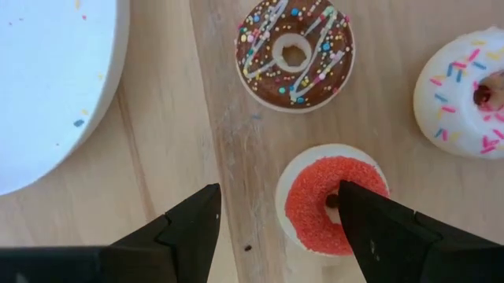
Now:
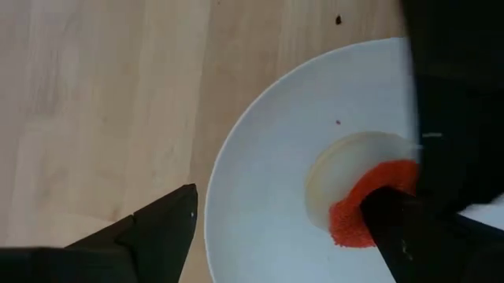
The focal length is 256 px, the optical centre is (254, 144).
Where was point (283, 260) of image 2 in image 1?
out of view
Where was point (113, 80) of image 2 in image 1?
out of view
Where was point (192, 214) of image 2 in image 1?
on the gripper
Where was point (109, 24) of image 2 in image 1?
out of view
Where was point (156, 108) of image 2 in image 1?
out of view
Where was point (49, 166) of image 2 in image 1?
out of view
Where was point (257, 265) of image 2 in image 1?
out of view
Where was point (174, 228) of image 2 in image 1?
on the gripper
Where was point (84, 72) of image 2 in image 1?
out of view
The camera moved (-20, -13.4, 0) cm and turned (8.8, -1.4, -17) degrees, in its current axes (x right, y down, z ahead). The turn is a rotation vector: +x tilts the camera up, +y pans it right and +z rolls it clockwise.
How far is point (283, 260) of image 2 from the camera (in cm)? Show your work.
In image 1: out of view, so can't triangulate
Depth by eye ≈ 16.0 cm
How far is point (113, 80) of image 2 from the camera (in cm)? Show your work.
In image 1: out of view, so can't triangulate
Depth by eye ≈ 18.9 cm
